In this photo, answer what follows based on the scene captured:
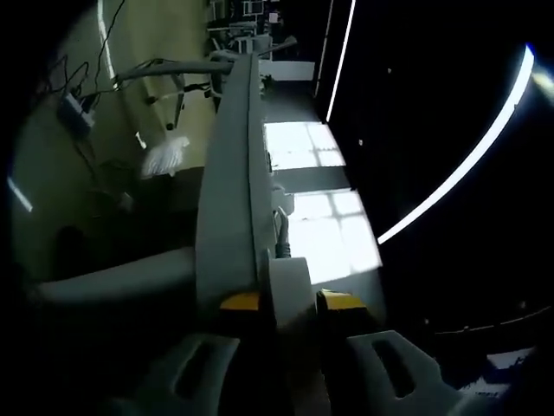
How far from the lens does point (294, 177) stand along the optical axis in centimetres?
376.6

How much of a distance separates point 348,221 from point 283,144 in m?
2.34

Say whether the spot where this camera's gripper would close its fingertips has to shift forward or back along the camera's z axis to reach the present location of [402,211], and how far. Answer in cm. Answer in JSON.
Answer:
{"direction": "forward", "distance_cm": 248.7}

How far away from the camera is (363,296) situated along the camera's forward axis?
284.2 cm

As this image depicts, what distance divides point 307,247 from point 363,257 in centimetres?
111.3

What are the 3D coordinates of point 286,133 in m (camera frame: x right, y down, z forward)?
(-0.069, -1.902, 4.375)

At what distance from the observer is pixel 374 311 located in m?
2.71

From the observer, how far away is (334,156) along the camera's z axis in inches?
163.54

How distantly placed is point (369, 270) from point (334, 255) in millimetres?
765

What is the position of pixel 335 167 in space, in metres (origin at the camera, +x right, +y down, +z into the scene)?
(1.058, -0.925, 3.966)

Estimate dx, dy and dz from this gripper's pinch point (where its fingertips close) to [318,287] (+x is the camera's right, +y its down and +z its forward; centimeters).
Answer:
(52.2, 130.3, 277.4)

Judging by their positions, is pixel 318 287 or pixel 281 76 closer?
pixel 318 287

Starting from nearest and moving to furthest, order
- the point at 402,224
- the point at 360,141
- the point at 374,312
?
the point at 402,224
the point at 374,312
the point at 360,141

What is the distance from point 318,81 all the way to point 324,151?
247.0 cm

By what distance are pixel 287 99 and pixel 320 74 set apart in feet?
4.43

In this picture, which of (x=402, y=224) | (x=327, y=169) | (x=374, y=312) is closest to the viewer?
(x=402, y=224)

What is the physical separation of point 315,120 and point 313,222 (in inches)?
119.42

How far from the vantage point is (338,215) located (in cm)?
349.6

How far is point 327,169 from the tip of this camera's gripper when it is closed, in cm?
401.3

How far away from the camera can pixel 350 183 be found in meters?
3.82

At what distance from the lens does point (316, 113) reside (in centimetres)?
483.6

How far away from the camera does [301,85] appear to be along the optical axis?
538.2 centimetres

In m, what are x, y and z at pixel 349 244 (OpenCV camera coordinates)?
(1.140, 0.682, 3.251)

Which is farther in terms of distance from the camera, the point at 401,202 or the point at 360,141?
the point at 360,141

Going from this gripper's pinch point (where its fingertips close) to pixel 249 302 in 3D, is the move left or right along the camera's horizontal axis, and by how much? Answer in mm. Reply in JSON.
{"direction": "left", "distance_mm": 19}

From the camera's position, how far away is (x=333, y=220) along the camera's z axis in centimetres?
344.8
